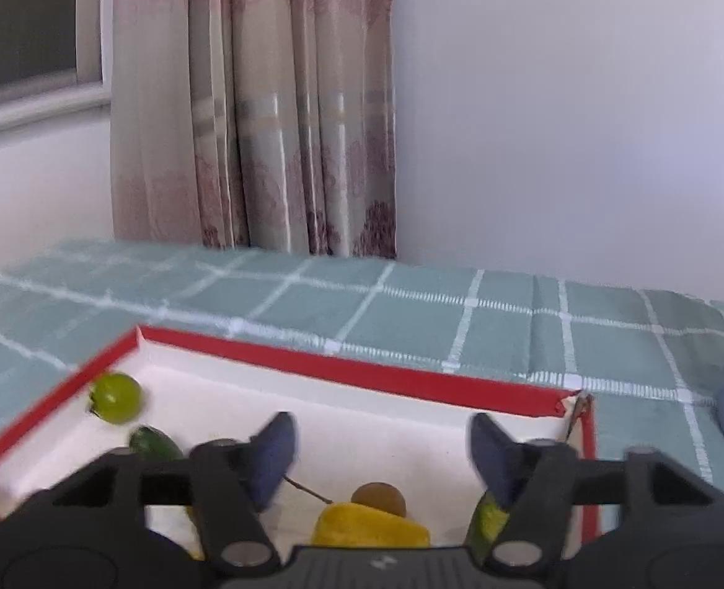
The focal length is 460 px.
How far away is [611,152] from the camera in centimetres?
88.4

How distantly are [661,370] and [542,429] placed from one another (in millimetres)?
144

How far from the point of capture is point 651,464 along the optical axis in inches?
2.89

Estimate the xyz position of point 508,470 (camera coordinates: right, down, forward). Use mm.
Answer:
(31, 37, 89)

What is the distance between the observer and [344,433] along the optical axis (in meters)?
0.26

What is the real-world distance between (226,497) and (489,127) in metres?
1.10

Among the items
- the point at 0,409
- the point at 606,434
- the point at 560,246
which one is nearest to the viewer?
the point at 606,434

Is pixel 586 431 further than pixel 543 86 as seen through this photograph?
No

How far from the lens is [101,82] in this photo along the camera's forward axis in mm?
784

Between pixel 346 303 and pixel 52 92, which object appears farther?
pixel 52 92

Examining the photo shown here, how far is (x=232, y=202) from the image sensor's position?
0.86 metres

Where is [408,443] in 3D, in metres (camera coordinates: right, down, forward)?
(0.026, 0.085, 0.254)

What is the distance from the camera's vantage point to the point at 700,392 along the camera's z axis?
0.896ft

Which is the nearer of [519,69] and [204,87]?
[204,87]

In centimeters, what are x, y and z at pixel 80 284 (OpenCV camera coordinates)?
(-34.4, -1.4, 49.1)

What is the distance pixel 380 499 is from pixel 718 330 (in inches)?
14.53

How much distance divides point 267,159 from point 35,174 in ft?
1.62

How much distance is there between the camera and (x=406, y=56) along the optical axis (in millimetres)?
1067

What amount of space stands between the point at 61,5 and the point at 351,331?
931 mm

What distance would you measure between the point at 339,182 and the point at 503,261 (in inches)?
17.82

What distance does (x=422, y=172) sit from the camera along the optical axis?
3.845 ft

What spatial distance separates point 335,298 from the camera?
429mm

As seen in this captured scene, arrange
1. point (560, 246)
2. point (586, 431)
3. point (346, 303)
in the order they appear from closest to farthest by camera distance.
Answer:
point (586, 431) → point (346, 303) → point (560, 246)
